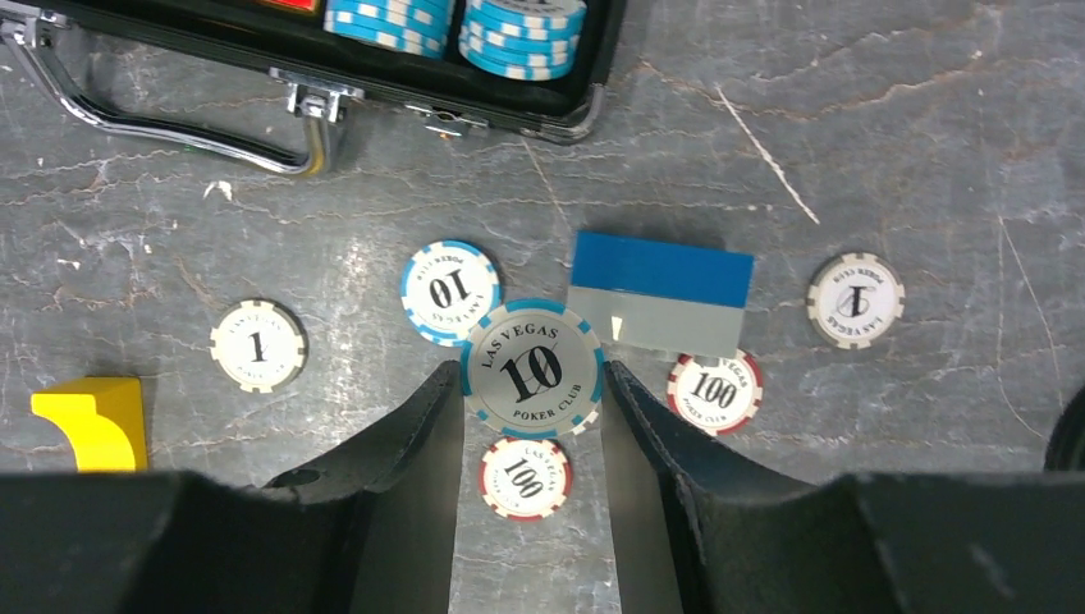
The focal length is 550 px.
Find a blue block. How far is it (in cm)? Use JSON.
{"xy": [627, 265], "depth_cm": 19.6}
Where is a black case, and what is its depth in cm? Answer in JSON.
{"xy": [238, 32], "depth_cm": 18.2}
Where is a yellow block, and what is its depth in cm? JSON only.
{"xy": [92, 406], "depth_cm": 21.3}
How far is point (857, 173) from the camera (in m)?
0.222
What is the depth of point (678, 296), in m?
0.197
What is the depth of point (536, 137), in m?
0.202
